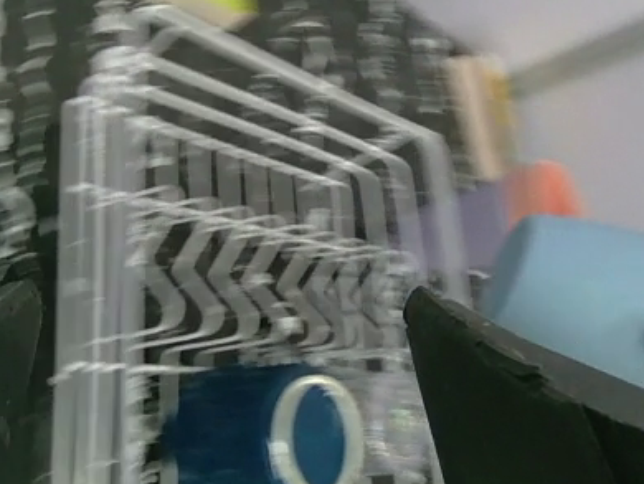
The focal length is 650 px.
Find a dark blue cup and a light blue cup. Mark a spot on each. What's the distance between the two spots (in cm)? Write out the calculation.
Dark blue cup: at (261, 438), depth ≈ 34.4 cm
Light blue cup: at (591, 293), depth ≈ 24.6 cm
Difference across the image ≈ 15.2 cm
Depth difference = 34.4 − 24.6 = 9.8 cm
Distance = √(difference across the image² + depth difference²) = √(15.2² + 9.8²) = 18.1 cm
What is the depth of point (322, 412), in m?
0.380
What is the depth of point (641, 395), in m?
0.086
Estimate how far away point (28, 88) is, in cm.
42.7
